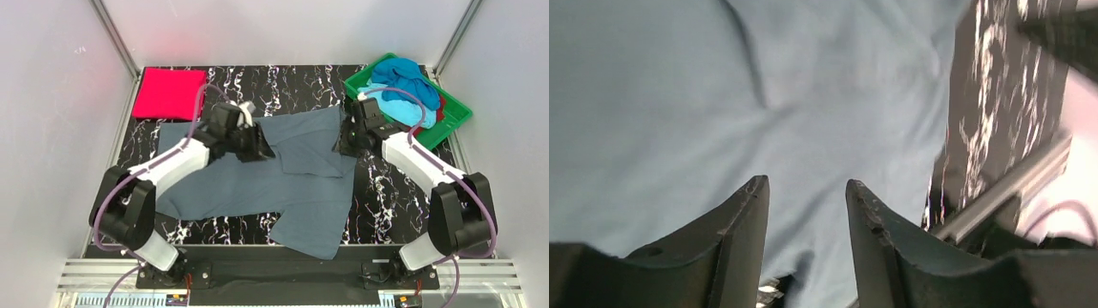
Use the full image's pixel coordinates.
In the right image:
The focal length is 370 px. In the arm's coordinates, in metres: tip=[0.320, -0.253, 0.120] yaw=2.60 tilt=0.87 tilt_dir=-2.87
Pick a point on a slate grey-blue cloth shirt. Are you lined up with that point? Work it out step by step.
Slate grey-blue cloth shirt: at (744, 34)
Spot straight below the gripper: (697, 134)
Gap right in the picture ≈ 0.034 m
Gap up in the picture ≈ 0.059 m
Picture right, in the arm's axes = (cos(yaw), sin(yaw)) = (cos(2.60), sin(2.60)) = (-0.857, 0.516)
Picture up, in the arm's axes = (-sin(yaw), cos(yaw)) = (-0.516, -0.857)
Move = gap right × picture right + gap up × picture up = 0.034 × (-0.857, 0.516) + 0.059 × (-0.516, -0.857) = (-0.060, -0.033) m
Target = tip + move = (0.320, -0.253) + (-0.060, -0.033) = (0.260, -0.286) m
Length of the move = √((-0.060)² + (-0.033)²) = 0.068 m
Lined up (within 0.02 m)? 0.068 ≥ 0.02, so no
